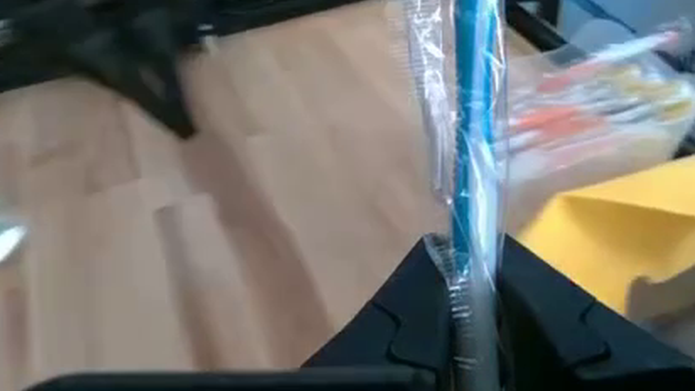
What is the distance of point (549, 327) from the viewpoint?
64 mm

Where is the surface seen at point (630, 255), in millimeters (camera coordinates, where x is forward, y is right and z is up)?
(374, 204, -44)

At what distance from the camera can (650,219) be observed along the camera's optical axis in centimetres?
37.9

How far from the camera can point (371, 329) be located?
67 millimetres

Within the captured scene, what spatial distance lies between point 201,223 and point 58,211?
0.375ft

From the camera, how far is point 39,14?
23.5cm

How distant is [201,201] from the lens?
0.45 meters

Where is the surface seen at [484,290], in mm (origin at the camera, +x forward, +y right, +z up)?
(85, 22, -15)

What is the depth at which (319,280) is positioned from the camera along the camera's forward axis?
1.284 feet

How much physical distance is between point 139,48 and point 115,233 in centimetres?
21.9

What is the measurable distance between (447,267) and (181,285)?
1.117ft

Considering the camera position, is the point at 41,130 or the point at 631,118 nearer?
the point at 631,118

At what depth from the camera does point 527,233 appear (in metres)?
0.36

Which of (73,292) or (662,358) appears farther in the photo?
(73,292)

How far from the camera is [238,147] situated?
0.49m

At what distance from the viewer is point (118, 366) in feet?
1.19

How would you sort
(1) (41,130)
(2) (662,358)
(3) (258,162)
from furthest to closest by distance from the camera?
(1) (41,130) → (3) (258,162) → (2) (662,358)

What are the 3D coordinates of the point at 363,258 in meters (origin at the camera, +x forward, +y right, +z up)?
(0.400, 0.013, -0.045)

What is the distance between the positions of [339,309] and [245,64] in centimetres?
30.8

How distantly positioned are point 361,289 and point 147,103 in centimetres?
19.6

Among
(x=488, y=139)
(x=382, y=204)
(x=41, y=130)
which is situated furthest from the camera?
(x=41, y=130)

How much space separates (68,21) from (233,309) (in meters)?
0.21

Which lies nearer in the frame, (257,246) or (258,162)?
(257,246)
